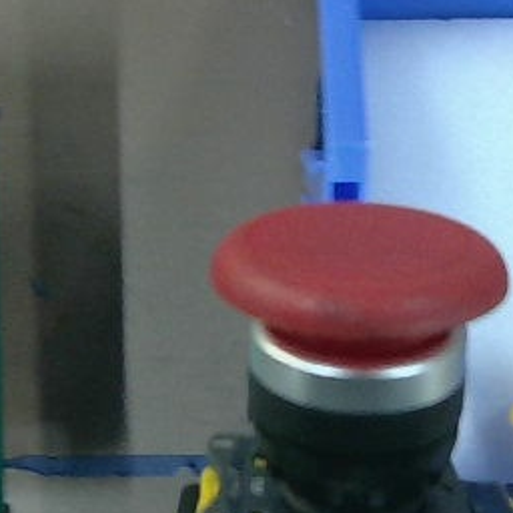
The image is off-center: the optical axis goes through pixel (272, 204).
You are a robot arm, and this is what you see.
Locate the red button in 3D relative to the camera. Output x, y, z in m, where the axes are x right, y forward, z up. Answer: [0.012, 0.124, -0.011]
